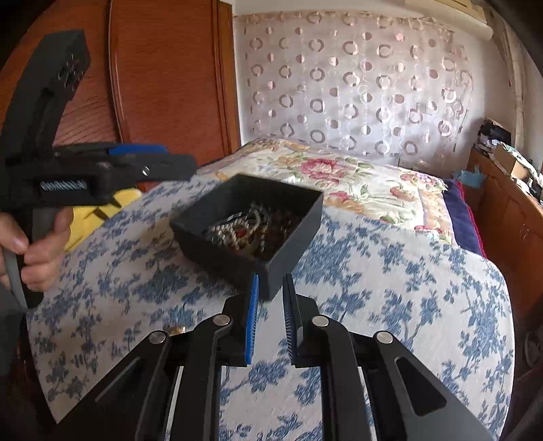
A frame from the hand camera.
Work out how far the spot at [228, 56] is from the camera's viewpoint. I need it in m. 1.58 m
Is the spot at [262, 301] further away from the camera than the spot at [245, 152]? nope
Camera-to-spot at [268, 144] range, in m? 1.33 m
